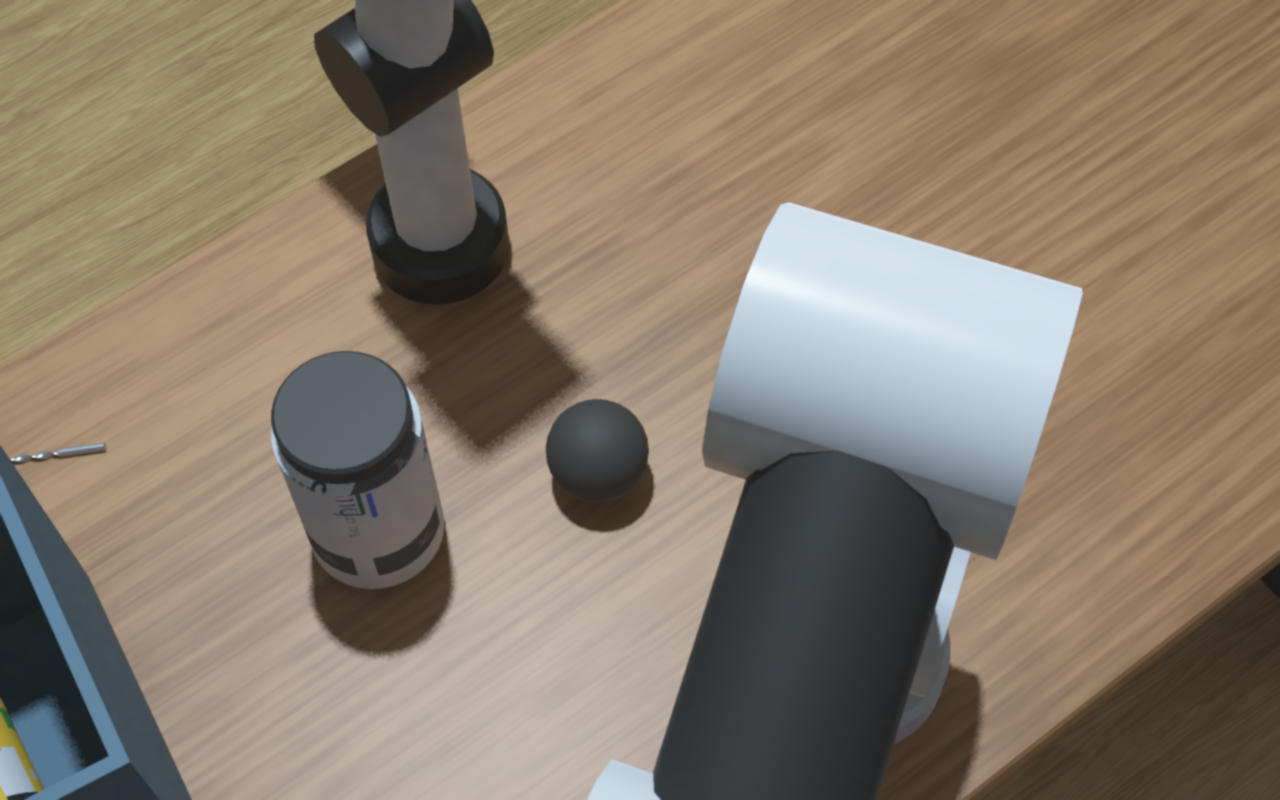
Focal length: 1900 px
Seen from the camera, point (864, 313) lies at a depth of 48.0 cm.
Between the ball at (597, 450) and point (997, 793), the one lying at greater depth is point (997, 793).
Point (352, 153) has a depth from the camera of 205.0 cm.
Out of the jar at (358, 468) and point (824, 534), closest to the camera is point (824, 534).
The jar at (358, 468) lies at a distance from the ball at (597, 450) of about 15.2 cm.
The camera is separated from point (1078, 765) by 172.0 cm.
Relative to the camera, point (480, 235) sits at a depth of 110.2 cm.
